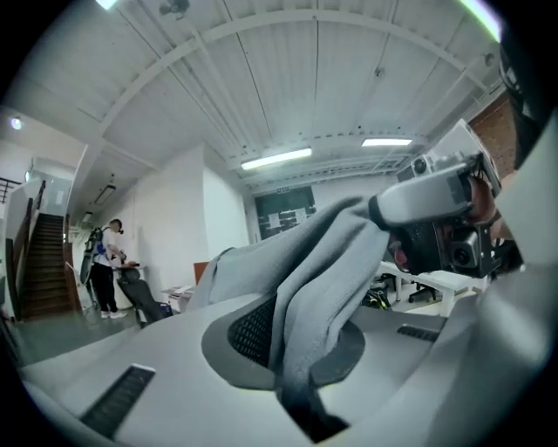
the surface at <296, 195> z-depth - 4198mm
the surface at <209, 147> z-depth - 1962mm
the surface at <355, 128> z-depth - 2004mm
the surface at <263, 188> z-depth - 3956mm
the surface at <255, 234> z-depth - 3993mm
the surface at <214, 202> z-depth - 1942mm
